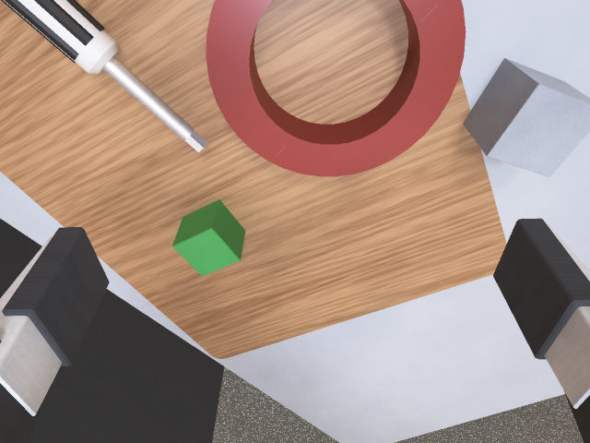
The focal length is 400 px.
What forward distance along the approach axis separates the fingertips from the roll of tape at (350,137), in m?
0.109 m.
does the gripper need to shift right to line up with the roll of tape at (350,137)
Yes.
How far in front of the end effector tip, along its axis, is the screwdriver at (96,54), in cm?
11.1 cm.
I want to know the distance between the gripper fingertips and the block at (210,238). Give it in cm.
14.0 cm.
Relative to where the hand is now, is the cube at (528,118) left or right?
Right.
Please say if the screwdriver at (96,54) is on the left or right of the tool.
Left.
